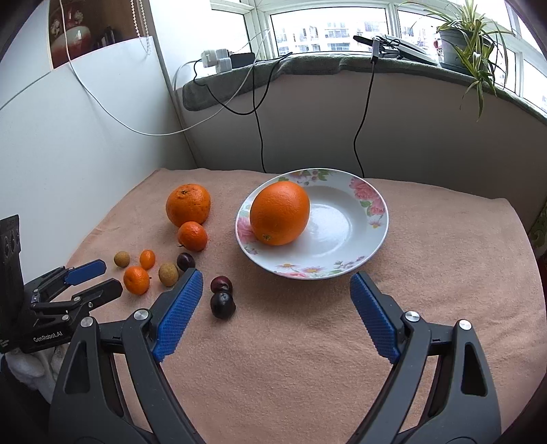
The estimated depth of the big mandarin @ 188,204 from the camera is 10.9 inches.
Measured from the camera, the closer of the peach-coloured cloth @ 308,359 and the kumquat @ 147,259 is the peach-coloured cloth.
The white floral plate @ 362,219 appears at a camera distance of 9.2 inches.
Checking the smaller mandarin @ 192,236 against pixel 316,108, the farther from the camera turns out to be pixel 316,108.
Behind pixel 120,142, at a greater camera distance, sits pixel 207,69, by 4.1 inches.
From the viewpoint of this photo, pixel 286,254 is 8.8 inches away.
Looking through the camera, pixel 366,60 is about 11.2 inches away.
The Euclidean distance from pixel 286,254 to the smaller mandarin @ 192,236 measures 4.6 inches.
